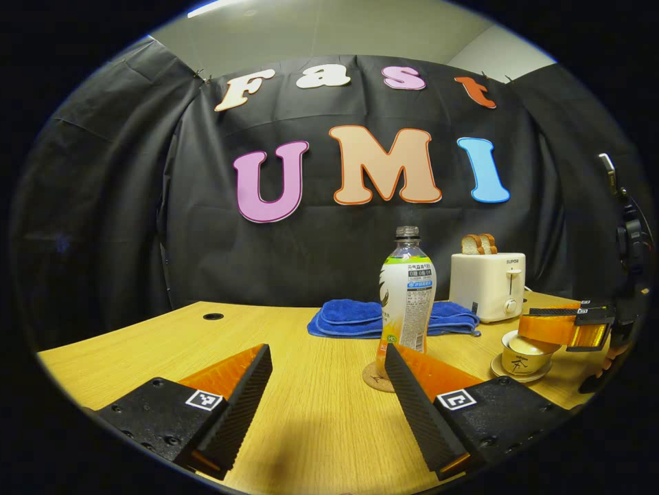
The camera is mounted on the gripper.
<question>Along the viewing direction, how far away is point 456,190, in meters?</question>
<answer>Maybe 0.633 meters.</answer>
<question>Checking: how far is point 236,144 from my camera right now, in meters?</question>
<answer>Roughly 0.702 meters from the viewpoint.</answer>
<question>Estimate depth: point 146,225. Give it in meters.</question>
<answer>0.558 meters or so.</answer>
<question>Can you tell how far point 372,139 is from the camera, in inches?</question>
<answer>Estimated at 25.9 inches.</answer>
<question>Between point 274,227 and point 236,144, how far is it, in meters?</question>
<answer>I'd say 0.415 meters.</answer>
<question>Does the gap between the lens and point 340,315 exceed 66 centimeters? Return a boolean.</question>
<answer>false</answer>
